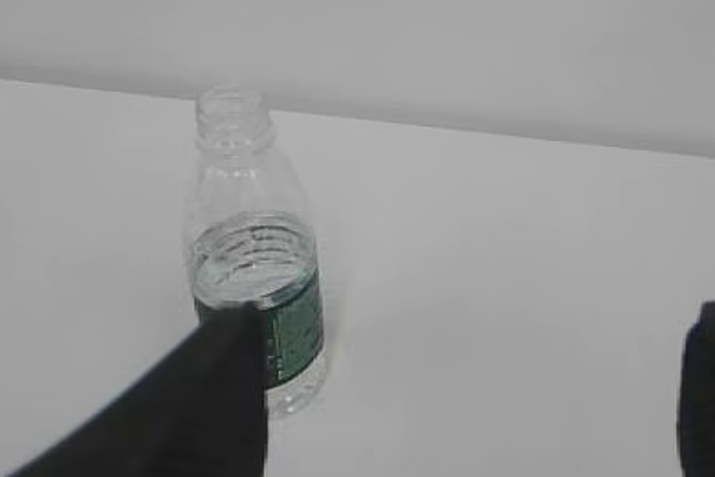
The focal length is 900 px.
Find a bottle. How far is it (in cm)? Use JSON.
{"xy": [250, 248], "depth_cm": 40.3}
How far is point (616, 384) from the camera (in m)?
0.480
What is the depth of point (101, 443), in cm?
8.3
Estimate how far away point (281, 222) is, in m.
0.408
